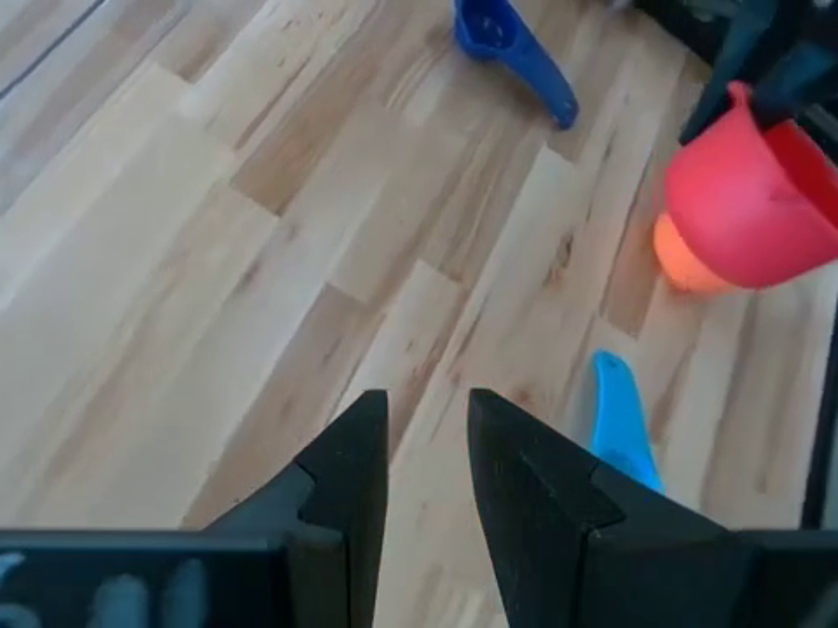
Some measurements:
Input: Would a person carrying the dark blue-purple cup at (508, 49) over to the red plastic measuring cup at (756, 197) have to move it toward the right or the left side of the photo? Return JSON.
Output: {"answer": "right"}
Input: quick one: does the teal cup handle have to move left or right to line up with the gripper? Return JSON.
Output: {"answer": "left"}
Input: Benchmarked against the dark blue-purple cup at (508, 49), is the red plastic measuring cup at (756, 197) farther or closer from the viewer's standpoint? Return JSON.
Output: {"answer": "closer"}
